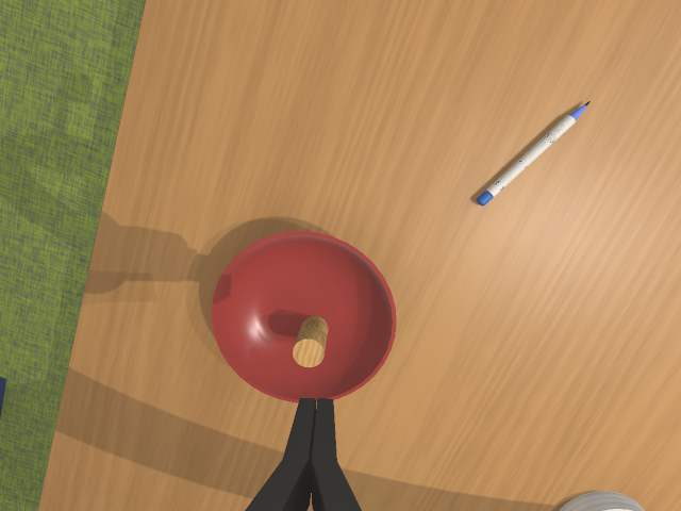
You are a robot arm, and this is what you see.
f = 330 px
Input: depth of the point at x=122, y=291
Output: 282 millimeters.
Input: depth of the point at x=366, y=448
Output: 310 millimeters.
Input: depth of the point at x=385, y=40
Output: 230 millimeters.
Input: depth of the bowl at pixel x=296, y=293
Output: 272 millimeters.
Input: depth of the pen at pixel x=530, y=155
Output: 237 millimeters.
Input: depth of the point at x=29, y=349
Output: 1099 millimeters.
